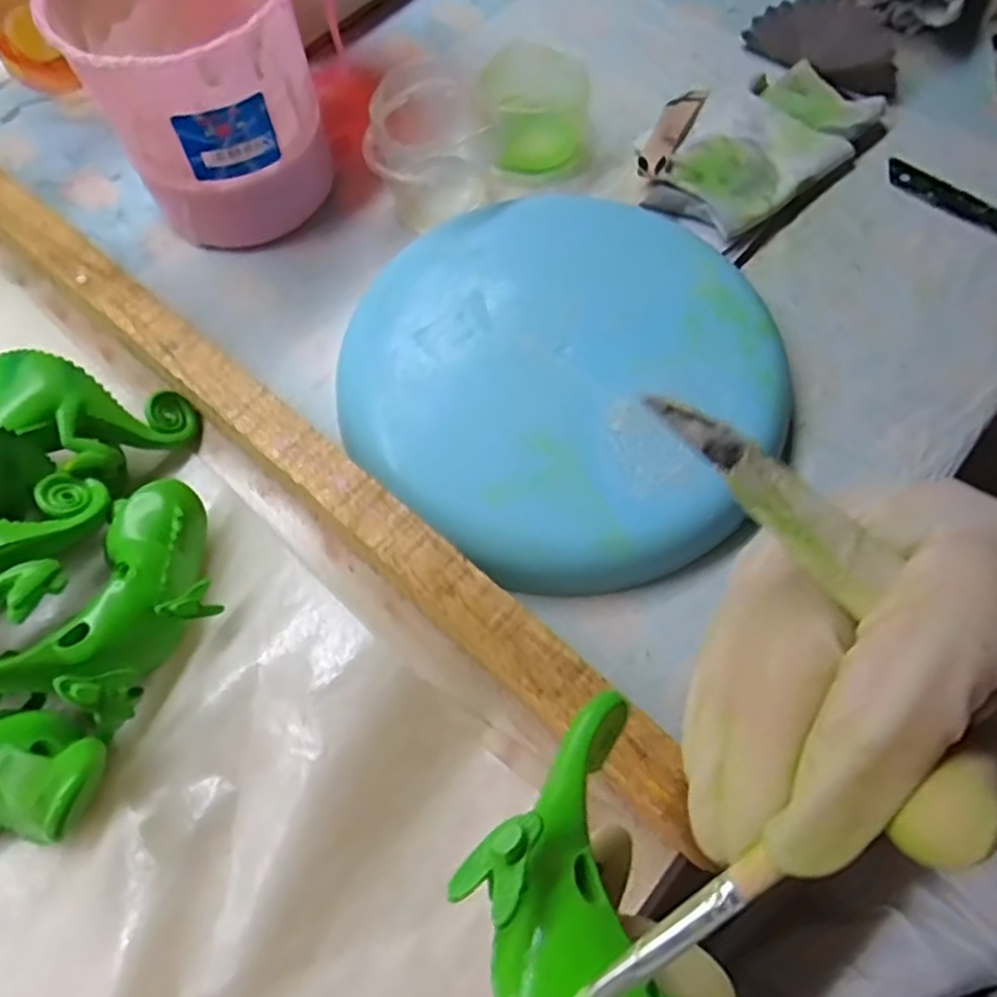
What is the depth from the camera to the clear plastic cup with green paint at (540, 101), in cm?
35.8
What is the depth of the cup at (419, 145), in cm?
34.2
